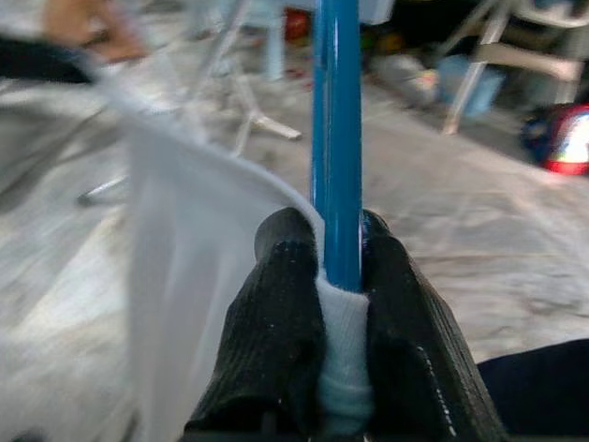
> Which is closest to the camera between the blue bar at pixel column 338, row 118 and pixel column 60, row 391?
blue bar at pixel column 338, row 118
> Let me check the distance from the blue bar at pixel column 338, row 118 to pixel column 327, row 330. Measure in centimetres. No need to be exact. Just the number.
4
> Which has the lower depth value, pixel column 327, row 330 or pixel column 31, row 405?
pixel column 327, row 330
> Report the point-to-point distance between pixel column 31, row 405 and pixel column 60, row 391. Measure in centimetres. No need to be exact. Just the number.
5
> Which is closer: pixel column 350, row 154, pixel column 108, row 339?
pixel column 350, row 154
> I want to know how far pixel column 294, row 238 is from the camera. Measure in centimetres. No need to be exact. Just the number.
7
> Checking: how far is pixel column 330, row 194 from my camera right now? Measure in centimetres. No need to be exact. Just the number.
7
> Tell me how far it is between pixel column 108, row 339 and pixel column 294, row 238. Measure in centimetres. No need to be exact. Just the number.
95
